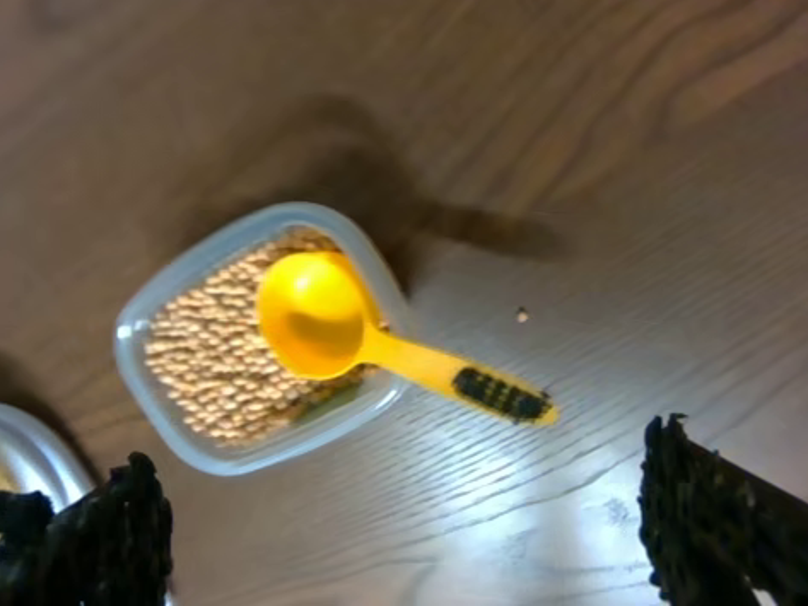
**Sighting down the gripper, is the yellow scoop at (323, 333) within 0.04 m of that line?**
No.

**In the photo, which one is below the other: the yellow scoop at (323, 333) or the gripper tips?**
The gripper tips.

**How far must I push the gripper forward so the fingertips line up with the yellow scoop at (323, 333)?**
Around 18.8 cm.

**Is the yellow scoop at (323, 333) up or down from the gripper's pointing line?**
Down.

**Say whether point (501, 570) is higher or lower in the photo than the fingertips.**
Lower.

